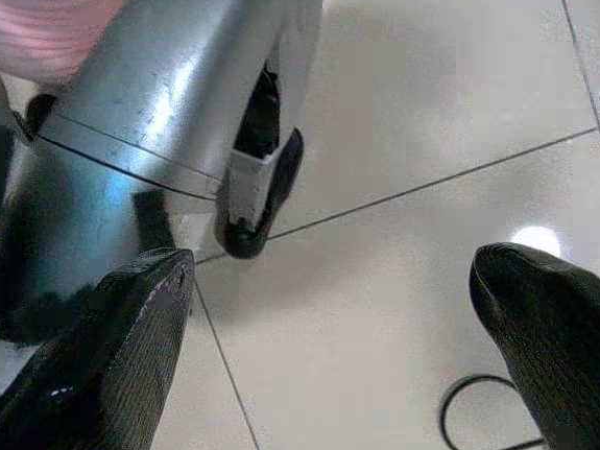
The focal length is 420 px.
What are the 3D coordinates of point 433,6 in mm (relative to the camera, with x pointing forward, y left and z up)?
(529, -168, 275)

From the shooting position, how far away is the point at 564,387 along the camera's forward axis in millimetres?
72

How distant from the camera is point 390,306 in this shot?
0.573 m

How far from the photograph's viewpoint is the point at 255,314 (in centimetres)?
59.3

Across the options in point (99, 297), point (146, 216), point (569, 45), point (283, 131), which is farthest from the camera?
point (569, 45)

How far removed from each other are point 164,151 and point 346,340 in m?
0.464

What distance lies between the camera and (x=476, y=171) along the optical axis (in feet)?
1.786

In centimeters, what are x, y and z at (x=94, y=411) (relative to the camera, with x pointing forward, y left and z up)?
(6.0, 2.9, -2.6)

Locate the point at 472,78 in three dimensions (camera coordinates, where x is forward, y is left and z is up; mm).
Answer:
(533, -218, 186)

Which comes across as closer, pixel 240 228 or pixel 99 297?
pixel 99 297

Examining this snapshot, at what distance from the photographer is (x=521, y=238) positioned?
543 millimetres

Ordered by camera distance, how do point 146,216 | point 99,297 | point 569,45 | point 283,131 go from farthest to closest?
point 569,45 → point 283,131 → point 146,216 → point 99,297

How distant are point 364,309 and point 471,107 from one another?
300 millimetres

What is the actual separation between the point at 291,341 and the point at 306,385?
2.57 inches

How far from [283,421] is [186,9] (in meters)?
0.559

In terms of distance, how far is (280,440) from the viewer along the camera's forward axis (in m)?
0.602

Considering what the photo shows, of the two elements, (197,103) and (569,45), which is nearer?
(197,103)

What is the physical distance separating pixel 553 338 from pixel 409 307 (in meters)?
0.515

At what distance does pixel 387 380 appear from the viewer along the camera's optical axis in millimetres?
580

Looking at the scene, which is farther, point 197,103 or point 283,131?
point 283,131

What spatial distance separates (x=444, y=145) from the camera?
21.53 inches

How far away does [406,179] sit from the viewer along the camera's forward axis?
1.829 feet

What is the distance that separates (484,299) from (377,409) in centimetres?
54.5
